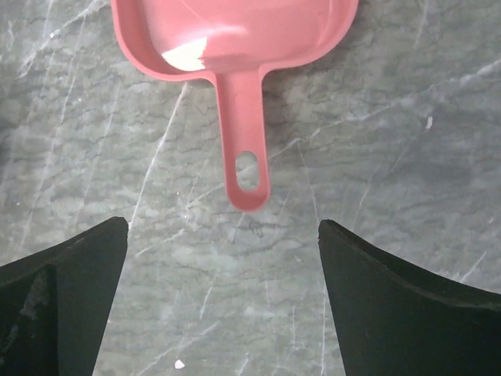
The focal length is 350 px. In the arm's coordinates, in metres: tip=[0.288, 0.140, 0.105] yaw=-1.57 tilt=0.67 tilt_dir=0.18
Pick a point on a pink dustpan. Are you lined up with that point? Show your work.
Pink dustpan: pixel (217, 38)
Going straight down, the gripper lands at: (237, 199)
Gap right in the picture ≈ -0.019 m
Gap up in the picture ≈ 0.095 m
Picture right, in the arm's axes = (cos(yaw), sin(yaw)) = (cos(-1.57), sin(-1.57)) = (0.001, -1.000)
Picture up, in the arm's axes = (-sin(yaw), cos(yaw)) = (1.000, 0.001)
Move = gap right * picture right + gap up * picture up = -0.019 * (0.001, -1.000) + 0.095 * (1.000, 0.001) = (0.095, 0.019) m
Goal = tip + move = (0.288, 0.140) + (0.095, 0.019) = (0.383, 0.159) m
Distance to move = sqrt(0.095^2 + 0.019^2) = 0.097 m
Lined up (within 0.02 m)? 0.097 >= 0.02, so no
